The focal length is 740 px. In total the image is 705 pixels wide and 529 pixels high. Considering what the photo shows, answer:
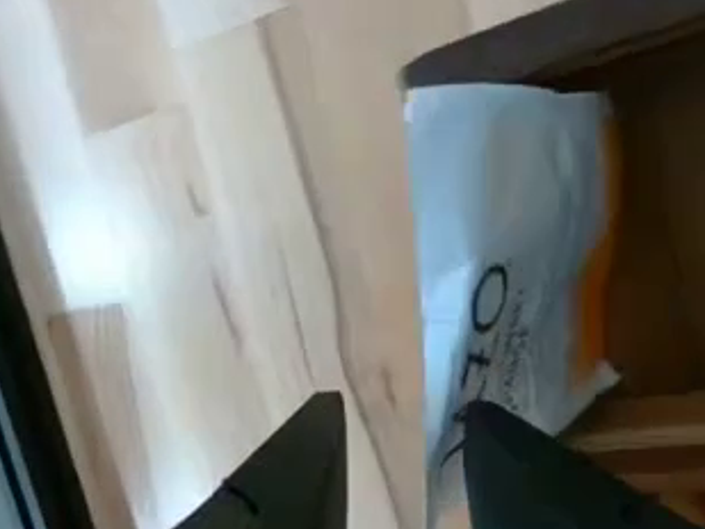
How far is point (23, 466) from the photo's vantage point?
0.265 metres

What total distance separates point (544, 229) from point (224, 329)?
12.7 centimetres

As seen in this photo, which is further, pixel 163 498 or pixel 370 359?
pixel 163 498

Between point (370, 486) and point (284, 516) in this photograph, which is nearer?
point (284, 516)

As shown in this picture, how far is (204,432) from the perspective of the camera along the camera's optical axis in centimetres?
24.2

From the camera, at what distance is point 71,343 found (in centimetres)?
26.1

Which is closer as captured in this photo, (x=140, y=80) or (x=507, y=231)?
(x=507, y=231)

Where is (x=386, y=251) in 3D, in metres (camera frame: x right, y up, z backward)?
(0.009, 0.003, -0.199)

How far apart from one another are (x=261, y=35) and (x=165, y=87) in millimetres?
37

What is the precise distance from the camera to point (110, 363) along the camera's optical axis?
255 mm

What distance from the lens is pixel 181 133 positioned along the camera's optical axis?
0.726 feet

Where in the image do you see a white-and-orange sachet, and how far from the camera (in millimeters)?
[512, 261], 122 millimeters

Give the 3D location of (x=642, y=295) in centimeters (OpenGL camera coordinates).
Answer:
(6.5, -0.7, -16.5)

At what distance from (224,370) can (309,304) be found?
0.133 feet

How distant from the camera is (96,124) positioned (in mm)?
236

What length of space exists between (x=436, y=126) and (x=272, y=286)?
0.115 m

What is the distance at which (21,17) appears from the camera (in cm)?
24.1

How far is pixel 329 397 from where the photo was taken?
0.341 ft
